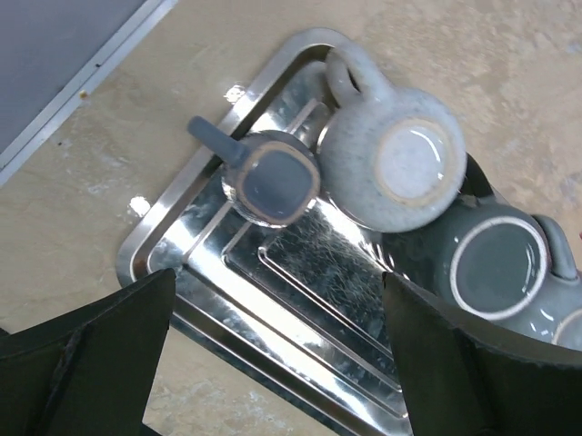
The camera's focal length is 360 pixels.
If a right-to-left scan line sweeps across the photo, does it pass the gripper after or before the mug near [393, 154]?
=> after
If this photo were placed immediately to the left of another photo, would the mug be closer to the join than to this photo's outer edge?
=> yes
